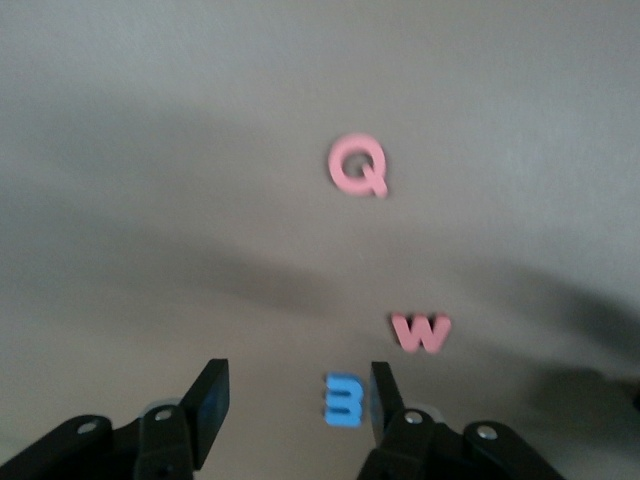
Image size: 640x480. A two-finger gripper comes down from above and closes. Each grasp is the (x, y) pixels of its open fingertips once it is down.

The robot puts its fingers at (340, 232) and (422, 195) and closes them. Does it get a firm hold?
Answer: No

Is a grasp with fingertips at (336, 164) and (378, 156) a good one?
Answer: No

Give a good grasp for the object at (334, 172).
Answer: [[317, 186], [400, 145]]

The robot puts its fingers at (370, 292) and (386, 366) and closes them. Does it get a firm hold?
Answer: No

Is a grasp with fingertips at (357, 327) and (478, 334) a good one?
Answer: Yes

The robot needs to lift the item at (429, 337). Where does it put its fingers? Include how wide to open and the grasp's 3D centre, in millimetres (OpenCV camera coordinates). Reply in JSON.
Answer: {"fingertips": [[416, 360], [420, 297]], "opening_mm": 45, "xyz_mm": [61, 55, 250]}

